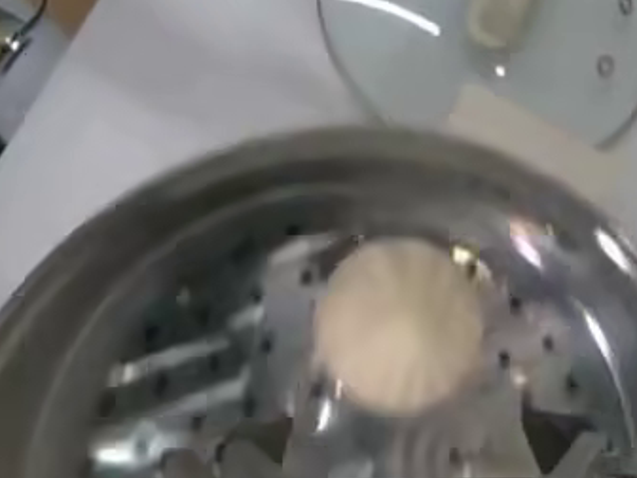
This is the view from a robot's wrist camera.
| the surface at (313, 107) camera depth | 46.4 cm |
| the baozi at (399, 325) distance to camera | 26.0 cm |
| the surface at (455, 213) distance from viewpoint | 27.3 cm |
